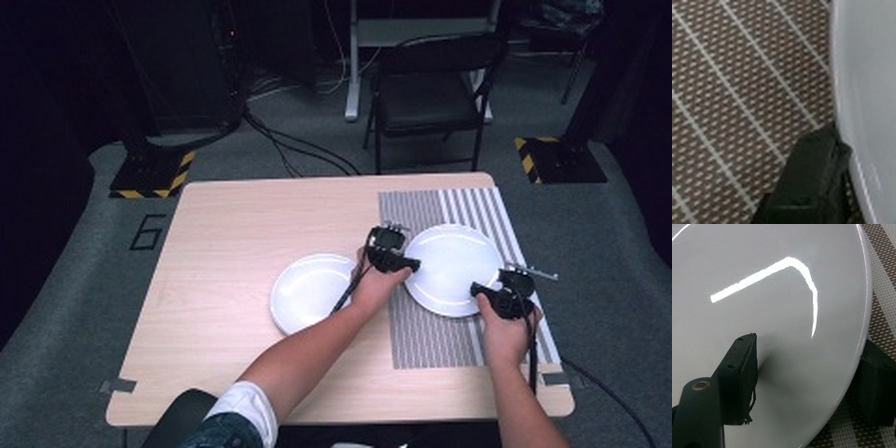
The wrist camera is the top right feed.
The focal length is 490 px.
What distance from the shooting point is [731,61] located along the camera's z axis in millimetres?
139

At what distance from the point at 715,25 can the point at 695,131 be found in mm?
33

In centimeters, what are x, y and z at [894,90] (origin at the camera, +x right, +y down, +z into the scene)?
(2.4, -0.5, 10.3)

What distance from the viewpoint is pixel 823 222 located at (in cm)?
7.3

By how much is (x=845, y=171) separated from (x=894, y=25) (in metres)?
0.04

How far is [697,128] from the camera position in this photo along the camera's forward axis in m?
0.13

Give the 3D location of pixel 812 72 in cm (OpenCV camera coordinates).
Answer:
(0.8, -1.1, 13.9)

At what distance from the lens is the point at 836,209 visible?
8.4 cm

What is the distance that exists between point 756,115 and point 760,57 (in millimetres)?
18

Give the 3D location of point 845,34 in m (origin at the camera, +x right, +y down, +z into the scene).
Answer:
(0.013, -0.017, 0.105)

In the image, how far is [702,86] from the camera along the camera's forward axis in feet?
0.44

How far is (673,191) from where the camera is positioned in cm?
12.2

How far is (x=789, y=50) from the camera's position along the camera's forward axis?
142 mm

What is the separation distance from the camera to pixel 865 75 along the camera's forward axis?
0.10 meters

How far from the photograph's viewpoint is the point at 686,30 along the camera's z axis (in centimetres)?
14.3
